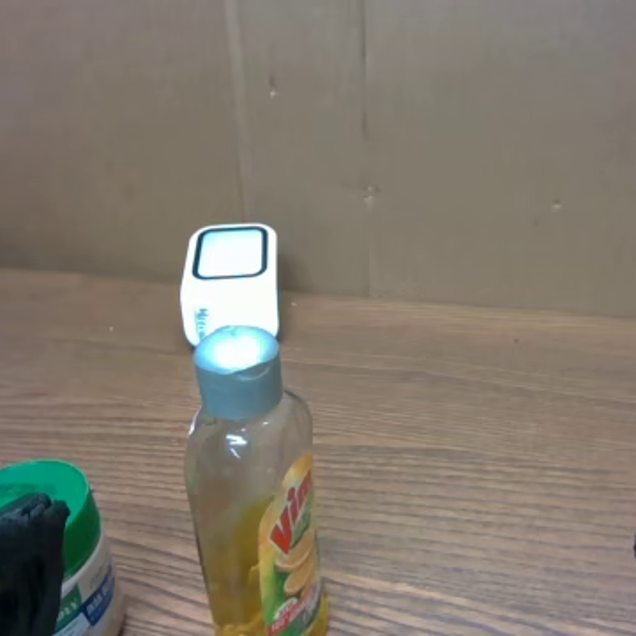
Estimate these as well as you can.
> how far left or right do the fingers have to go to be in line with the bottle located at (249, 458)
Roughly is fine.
Approximately 4cm to the left.
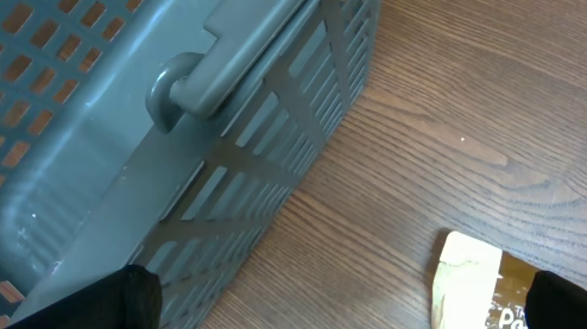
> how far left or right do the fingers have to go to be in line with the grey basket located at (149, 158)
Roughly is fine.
Approximately 6cm to the left.
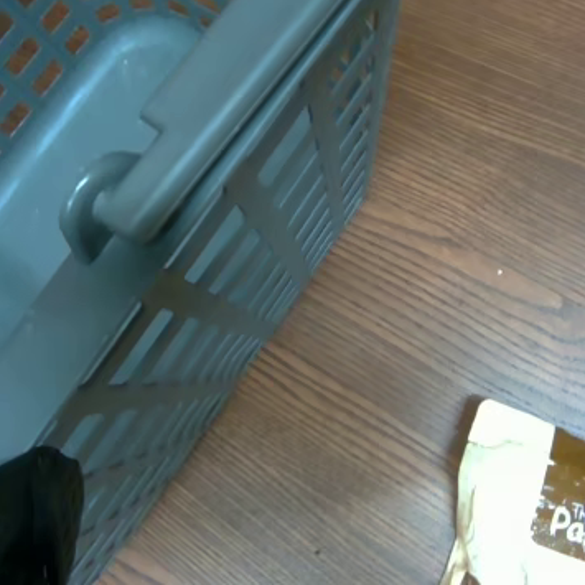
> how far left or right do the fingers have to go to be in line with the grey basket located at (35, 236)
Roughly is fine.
Approximately 21cm to the left.
